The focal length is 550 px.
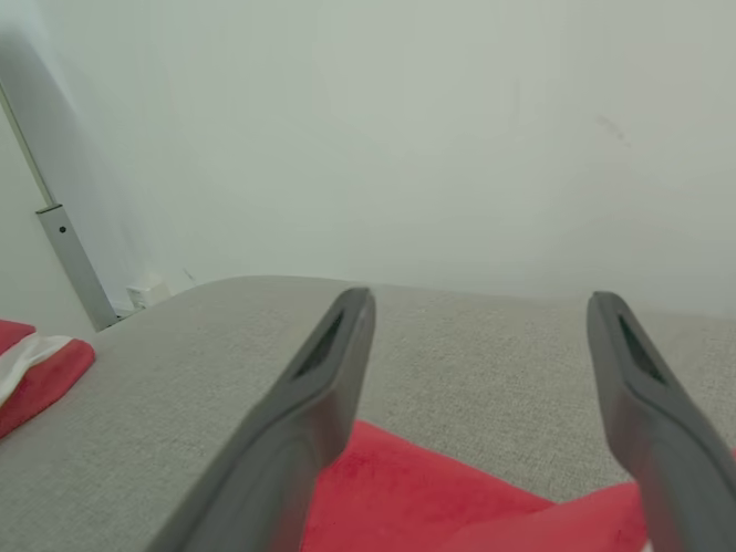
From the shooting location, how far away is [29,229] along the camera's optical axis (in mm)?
1005

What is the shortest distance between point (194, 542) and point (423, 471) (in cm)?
20.3

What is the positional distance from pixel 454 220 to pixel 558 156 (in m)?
0.17

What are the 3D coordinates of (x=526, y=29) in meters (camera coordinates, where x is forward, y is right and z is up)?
(0.521, 0.158, 0.254)

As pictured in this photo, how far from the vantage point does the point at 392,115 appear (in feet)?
2.22

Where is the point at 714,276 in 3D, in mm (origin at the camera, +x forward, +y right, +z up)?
(522, 366, -3)

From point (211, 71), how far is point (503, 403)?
71.2 cm

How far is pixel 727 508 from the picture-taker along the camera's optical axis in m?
0.06

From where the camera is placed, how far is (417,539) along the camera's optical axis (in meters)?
0.23

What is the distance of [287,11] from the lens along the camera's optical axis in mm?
697

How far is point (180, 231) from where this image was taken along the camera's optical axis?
1.09 metres

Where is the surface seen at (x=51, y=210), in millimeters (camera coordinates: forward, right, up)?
(1018, -523, 113)

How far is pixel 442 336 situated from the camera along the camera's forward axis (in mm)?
391

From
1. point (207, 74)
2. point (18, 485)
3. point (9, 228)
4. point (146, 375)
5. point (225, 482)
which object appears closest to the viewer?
point (225, 482)

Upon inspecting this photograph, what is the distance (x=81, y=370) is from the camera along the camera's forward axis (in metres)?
0.47

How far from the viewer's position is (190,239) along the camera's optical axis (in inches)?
42.54

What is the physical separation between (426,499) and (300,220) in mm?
670

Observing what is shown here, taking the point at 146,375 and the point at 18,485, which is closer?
the point at 18,485

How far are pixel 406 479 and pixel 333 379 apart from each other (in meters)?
0.19

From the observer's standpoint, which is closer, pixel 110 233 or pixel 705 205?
pixel 705 205

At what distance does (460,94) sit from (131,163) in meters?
0.70

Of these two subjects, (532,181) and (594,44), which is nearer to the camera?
(594,44)

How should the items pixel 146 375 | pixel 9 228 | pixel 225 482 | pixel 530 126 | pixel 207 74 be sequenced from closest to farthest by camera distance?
pixel 225 482
pixel 146 375
pixel 530 126
pixel 207 74
pixel 9 228
